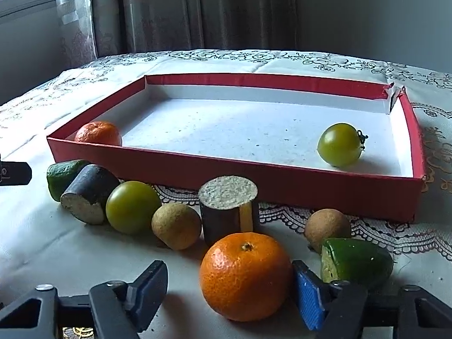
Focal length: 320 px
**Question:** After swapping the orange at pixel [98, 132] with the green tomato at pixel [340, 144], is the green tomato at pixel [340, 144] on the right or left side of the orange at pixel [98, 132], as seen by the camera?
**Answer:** Left.

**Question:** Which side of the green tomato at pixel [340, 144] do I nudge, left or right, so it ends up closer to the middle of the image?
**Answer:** Right.

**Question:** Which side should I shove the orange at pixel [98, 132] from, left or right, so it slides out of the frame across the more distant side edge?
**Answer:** Left.

